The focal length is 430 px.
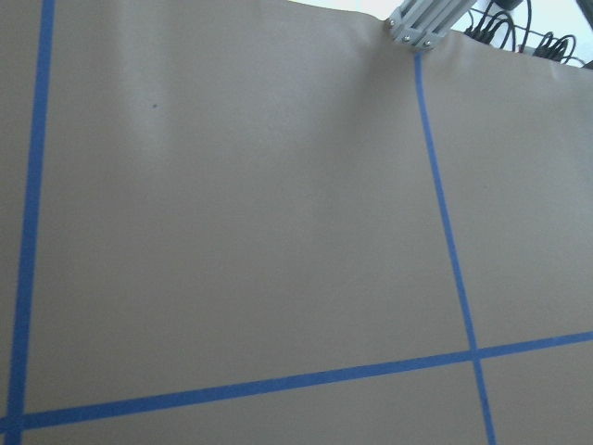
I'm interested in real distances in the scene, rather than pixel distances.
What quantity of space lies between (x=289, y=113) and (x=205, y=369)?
258 millimetres

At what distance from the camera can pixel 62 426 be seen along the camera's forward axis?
292 millimetres

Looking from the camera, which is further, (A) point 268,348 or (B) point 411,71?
(B) point 411,71

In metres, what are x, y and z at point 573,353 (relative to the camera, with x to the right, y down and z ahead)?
(0.319, 0.149, 0.494)

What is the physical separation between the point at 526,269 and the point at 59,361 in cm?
48.5

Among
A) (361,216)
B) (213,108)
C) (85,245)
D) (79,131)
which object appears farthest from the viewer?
(361,216)

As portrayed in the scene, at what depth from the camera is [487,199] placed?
1.688ft

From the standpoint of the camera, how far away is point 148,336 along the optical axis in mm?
329

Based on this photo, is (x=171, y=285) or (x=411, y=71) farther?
(x=411, y=71)

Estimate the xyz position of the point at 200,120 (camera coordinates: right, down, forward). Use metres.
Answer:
(-0.089, -0.097, 0.400)

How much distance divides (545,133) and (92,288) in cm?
59.3

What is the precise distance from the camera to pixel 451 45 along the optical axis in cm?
57.1

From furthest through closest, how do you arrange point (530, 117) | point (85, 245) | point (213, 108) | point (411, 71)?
point (530, 117), point (411, 71), point (213, 108), point (85, 245)

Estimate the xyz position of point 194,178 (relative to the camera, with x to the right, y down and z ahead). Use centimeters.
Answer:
(-9.1, -4.1, 38.1)

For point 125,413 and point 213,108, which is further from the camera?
point 213,108

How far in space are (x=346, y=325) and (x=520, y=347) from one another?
21.3 cm

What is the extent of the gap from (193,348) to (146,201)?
0.13m

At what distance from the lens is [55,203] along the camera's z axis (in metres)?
0.33

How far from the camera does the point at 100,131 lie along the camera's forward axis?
1.186 ft

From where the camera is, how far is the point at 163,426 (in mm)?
315

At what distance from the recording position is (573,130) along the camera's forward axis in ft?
2.04

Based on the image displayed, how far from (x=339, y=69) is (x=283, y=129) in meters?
0.11

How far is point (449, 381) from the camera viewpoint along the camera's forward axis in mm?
420
